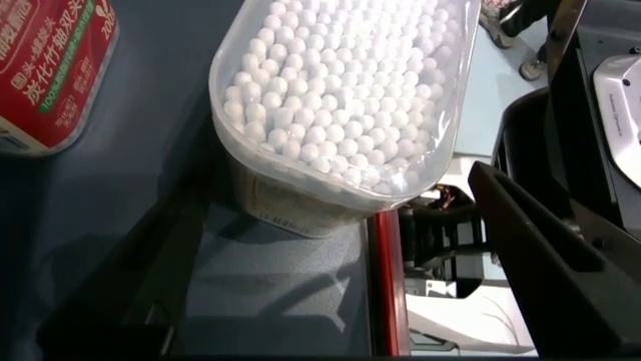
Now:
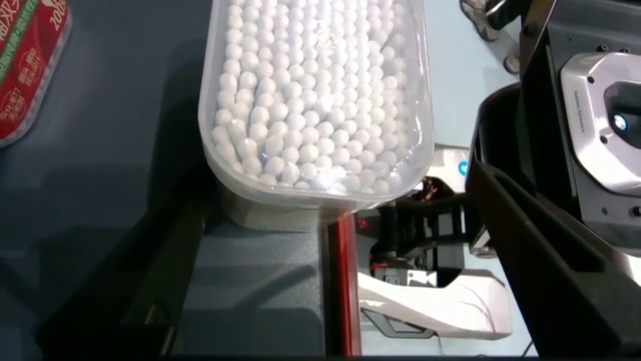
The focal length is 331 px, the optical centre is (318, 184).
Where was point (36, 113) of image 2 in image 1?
[86, 120]
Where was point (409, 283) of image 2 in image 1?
[428, 293]
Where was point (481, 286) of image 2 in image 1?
[502, 297]
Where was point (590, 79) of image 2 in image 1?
[625, 82]
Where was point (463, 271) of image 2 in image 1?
[483, 281]
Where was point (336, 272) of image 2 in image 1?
[380, 279]
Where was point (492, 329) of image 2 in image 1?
[515, 342]
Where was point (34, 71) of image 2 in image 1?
[86, 79]
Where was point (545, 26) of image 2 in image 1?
[574, 29]
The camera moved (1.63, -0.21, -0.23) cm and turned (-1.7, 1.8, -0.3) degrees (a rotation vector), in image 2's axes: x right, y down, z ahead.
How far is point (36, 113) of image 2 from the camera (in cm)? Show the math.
Match in image 1: (86, 120)
Lens distortion: small
With the camera's turn undone = (86, 120) rotated by (1.7, -1.8, 0.3) degrees = (69, 107)
Disparity in x = 69 - 36 = 33 px
Pixels from centre = 69 - 318 = -249 px
Depth = (focal length × move right - pixels from centre × move ahead) / disparity = (331 × 1.63 - (-249) × (-0.23)) / 33 = (539.53 - 57.27) / 33 = 482.26 / 33 = 14.6 cm
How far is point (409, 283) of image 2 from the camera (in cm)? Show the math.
Match in image 1: (428, 293)
Lens distortion: small
With the camera's turn undone = (428, 293) rotated by (1.7, -1.8, 0.3) degrees = (415, 282)
Disparity in x = 415 - 409 = 6 px, too small to triangulate
Depth ≈ 88.4 cm
